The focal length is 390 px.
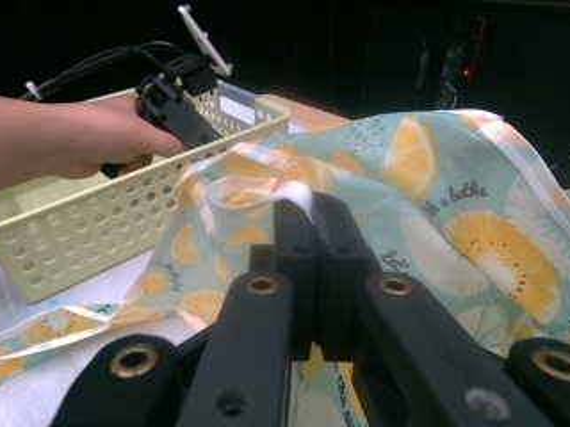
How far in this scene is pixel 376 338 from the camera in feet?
0.22

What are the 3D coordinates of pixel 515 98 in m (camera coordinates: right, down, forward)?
(0.957, -0.478, 1.622)

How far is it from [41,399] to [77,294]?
9.0cm

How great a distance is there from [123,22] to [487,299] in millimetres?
1166

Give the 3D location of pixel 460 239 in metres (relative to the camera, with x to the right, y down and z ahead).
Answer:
(0.070, 0.010, 0.157)

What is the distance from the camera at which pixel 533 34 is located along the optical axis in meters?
1.48

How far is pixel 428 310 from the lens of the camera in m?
0.07

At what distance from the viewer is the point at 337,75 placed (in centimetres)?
145.3

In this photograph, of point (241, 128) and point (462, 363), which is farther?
point (241, 128)

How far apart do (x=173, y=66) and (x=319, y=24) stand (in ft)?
3.96

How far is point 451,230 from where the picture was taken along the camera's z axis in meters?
0.16

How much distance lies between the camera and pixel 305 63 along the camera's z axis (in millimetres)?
1520

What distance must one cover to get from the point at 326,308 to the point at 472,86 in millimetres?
2014

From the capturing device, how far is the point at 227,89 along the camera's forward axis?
0.46 metres

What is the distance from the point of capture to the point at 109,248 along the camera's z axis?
323 millimetres

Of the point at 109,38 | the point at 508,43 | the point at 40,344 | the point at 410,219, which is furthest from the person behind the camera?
the point at 508,43

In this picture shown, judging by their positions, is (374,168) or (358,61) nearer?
(374,168)

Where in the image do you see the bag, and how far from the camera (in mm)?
(469, 221), 154 mm
